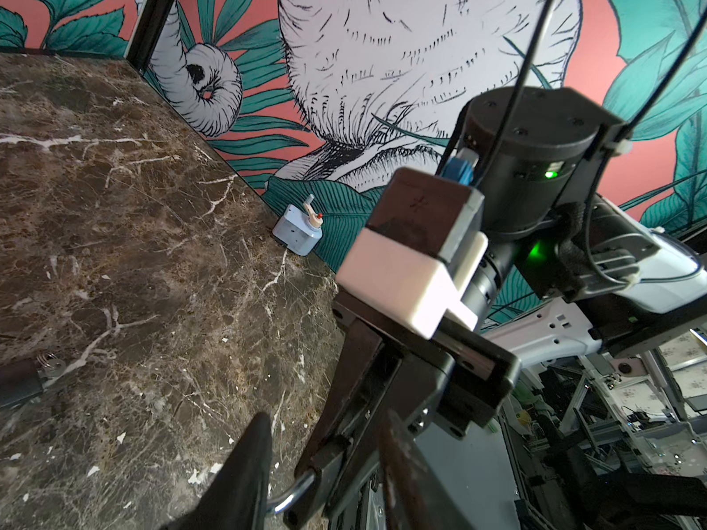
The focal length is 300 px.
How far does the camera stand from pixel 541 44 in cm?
51.1

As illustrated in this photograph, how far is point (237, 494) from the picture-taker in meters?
0.06

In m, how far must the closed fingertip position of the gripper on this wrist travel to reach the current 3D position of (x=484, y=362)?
0.09

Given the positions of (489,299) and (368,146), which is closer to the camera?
(489,299)

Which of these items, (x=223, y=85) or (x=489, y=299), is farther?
(x=223, y=85)

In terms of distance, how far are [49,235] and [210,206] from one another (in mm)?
237

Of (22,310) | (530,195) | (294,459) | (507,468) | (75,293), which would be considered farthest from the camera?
(507,468)

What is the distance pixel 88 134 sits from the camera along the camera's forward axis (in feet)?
1.27

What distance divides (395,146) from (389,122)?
46 millimetres

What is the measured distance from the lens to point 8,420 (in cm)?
20.9

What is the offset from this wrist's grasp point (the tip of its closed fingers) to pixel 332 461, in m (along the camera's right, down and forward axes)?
(0.002, 0.034, 0.041)

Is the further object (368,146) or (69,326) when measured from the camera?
(368,146)

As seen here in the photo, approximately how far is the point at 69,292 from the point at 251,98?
49.7cm

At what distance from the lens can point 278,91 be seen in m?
0.60

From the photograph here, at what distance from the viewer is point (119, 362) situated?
284mm

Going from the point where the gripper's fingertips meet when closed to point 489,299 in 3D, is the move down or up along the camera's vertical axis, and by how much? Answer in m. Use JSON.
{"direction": "up", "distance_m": 0.028}

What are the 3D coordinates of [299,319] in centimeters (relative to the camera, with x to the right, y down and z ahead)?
(-9.9, 9.0, 52.3)

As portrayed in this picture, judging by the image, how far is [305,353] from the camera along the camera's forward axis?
49.2cm

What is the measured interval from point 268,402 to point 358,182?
0.45 metres

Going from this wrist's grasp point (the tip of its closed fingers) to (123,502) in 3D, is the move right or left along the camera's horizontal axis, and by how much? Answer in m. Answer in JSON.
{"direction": "left", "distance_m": 0.185}

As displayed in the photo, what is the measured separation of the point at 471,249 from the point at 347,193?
1.912 feet

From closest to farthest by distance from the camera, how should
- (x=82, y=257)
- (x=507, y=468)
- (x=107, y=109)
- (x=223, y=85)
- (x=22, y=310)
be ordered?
(x=22, y=310)
(x=82, y=257)
(x=107, y=109)
(x=223, y=85)
(x=507, y=468)

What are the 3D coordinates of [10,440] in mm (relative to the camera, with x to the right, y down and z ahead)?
(-266, 128, 205)

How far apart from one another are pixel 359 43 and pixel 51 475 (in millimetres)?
677

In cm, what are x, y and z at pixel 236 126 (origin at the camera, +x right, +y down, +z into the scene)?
(-26.8, -29.4, 64.0)

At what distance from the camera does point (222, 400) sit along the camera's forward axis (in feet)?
1.14

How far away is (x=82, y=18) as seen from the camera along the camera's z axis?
0.45 meters
